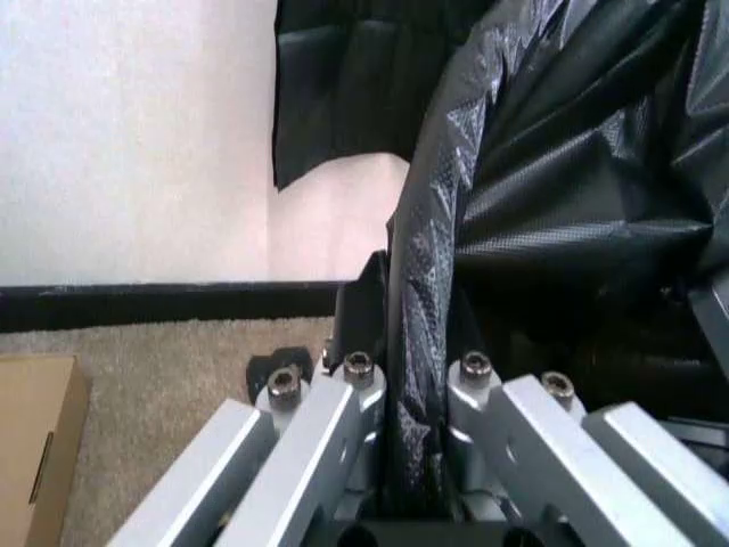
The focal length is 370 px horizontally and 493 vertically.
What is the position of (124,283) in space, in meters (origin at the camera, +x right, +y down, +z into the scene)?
(-0.296, 0.008, 0.458)

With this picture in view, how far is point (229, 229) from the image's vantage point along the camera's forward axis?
1.517 feet

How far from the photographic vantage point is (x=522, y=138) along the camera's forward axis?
0.433 feet

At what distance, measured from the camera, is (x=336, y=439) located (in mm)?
73

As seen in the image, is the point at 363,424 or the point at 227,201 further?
the point at 227,201

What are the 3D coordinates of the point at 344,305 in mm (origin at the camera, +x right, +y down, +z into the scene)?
(-5, 7, 115)

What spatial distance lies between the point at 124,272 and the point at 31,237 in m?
0.090

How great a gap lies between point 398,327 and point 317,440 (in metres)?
0.032

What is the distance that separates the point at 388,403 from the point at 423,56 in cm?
37.3

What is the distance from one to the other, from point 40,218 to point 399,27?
0.405 meters

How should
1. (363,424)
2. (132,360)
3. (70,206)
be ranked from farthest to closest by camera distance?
(132,360), (70,206), (363,424)

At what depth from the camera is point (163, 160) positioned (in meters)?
0.392

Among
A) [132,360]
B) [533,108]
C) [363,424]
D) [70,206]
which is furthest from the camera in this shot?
[132,360]

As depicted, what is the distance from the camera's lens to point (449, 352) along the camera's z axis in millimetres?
97

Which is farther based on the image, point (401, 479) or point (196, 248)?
point (196, 248)

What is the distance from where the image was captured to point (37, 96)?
0.329m

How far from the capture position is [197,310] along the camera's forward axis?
0.507 metres

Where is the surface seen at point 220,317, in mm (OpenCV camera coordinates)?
(-200, 45, 522)

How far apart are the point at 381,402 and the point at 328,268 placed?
46.1 centimetres

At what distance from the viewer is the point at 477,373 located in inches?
3.45

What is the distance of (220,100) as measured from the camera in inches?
14.83

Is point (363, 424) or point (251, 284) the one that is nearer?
point (363, 424)

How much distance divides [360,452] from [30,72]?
1.329 feet
